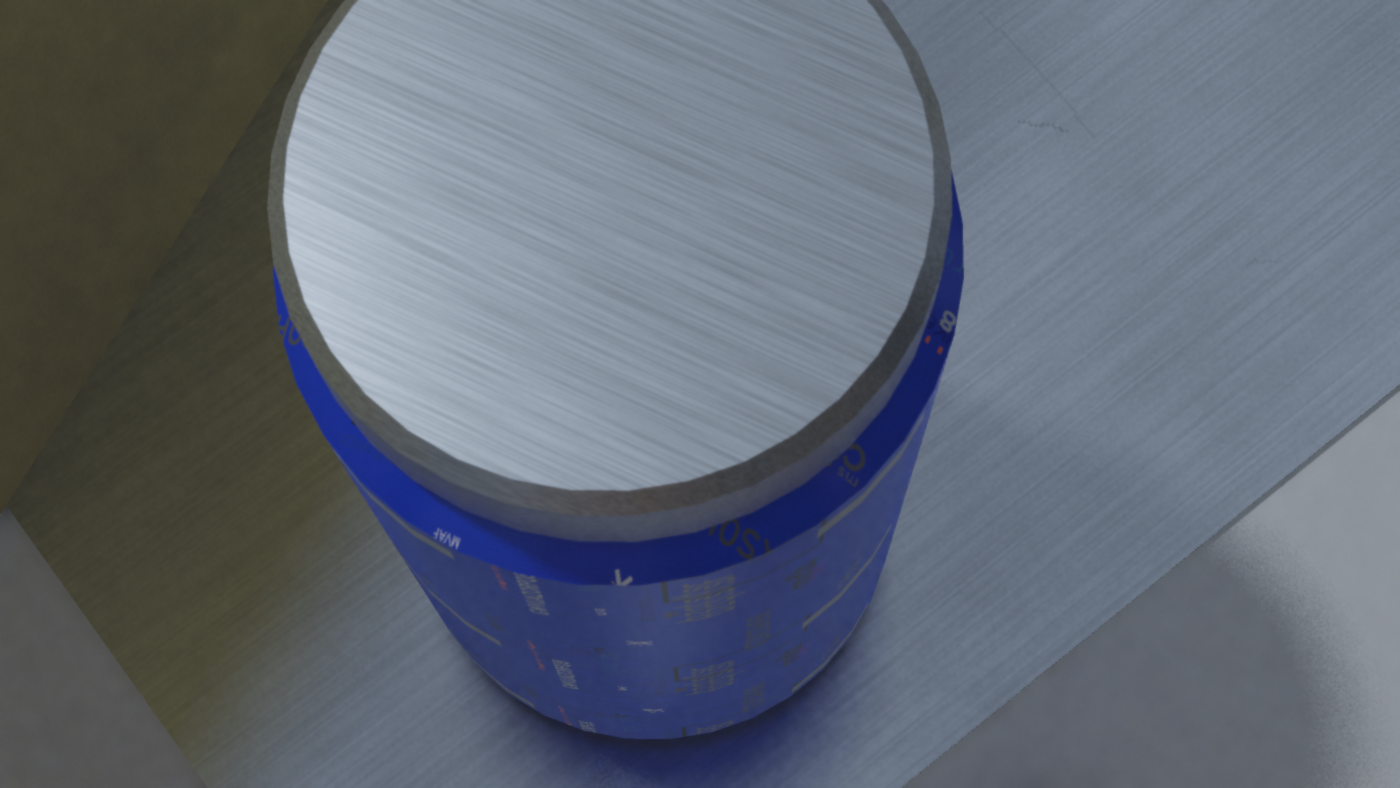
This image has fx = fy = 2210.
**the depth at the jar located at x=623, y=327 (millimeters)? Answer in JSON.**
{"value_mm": 215}

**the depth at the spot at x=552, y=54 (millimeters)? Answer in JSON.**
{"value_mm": 224}

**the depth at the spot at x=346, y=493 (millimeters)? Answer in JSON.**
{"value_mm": 354}

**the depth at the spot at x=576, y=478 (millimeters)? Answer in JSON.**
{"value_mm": 211}

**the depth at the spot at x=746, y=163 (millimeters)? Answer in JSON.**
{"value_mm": 220}

